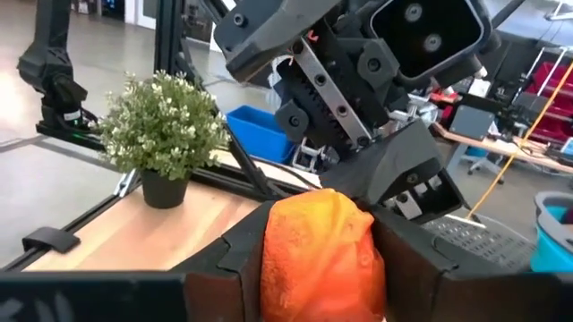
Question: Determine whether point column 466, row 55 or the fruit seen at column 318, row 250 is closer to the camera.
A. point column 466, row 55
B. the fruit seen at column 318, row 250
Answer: B

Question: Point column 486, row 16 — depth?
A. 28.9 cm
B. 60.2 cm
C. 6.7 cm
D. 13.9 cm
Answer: D

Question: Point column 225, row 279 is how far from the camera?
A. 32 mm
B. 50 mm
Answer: B

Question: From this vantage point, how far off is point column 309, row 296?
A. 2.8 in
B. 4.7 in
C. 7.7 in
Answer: A

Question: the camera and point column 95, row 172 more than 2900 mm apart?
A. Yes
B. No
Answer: B

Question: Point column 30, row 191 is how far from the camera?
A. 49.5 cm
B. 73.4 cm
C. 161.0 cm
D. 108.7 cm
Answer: C

